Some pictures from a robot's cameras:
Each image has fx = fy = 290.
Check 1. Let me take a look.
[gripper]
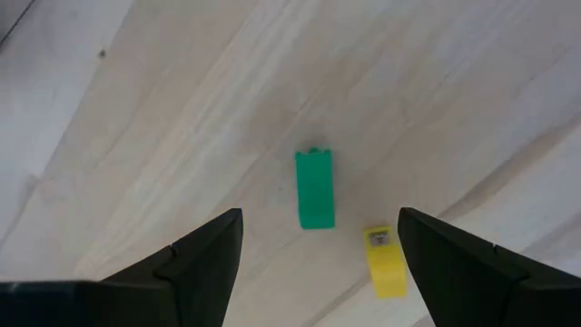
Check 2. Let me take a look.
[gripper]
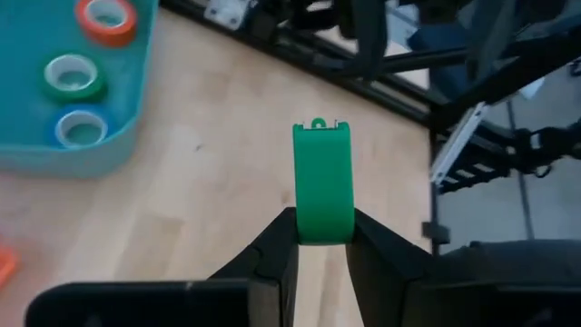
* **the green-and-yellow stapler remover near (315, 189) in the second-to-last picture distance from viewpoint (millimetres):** 141
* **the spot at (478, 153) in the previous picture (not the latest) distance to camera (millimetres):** 145
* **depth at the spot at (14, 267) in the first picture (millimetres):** 223
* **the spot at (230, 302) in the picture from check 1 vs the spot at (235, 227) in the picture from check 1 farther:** spot at (230, 302) in the picture from check 1
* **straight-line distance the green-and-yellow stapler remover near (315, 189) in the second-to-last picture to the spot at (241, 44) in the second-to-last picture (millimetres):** 78
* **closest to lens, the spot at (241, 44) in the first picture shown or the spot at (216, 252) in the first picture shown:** spot at (216, 252) in the first picture shown
